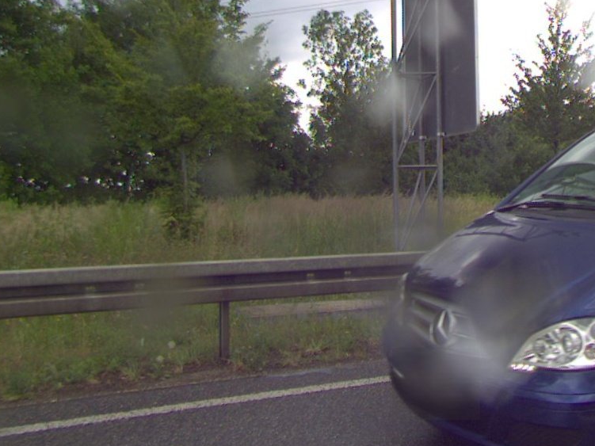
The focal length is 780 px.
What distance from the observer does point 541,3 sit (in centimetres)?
1875

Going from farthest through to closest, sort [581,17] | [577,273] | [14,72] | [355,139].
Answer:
1. [355,139]
2. [14,72]
3. [581,17]
4. [577,273]

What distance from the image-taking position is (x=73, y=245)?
1351cm

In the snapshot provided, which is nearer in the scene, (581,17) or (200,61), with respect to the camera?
(200,61)

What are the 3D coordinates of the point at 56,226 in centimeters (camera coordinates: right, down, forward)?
(-375, 3, 1327)

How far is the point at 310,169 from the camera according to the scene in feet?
119

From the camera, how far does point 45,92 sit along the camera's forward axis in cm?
3123

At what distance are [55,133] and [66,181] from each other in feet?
10.9

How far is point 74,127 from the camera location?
32.8 m

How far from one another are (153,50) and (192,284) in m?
9.08

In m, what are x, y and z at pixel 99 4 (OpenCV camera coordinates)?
(-9.55, -10.33, 39.75)

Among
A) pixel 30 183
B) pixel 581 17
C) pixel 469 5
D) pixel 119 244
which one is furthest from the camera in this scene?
pixel 30 183

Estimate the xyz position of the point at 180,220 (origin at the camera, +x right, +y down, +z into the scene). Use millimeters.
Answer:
(-2125, -63, 15164)

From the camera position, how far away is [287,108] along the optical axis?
3370 cm

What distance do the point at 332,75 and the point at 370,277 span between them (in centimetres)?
3092

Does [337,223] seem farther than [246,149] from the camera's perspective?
No

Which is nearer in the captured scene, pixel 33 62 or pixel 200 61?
pixel 200 61

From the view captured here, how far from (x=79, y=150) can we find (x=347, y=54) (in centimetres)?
1420

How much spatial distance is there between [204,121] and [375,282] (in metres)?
8.71

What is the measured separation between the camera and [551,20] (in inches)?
744

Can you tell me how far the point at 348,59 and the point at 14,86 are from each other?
15491mm

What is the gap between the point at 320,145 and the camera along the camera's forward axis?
119 feet

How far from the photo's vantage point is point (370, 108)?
141ft
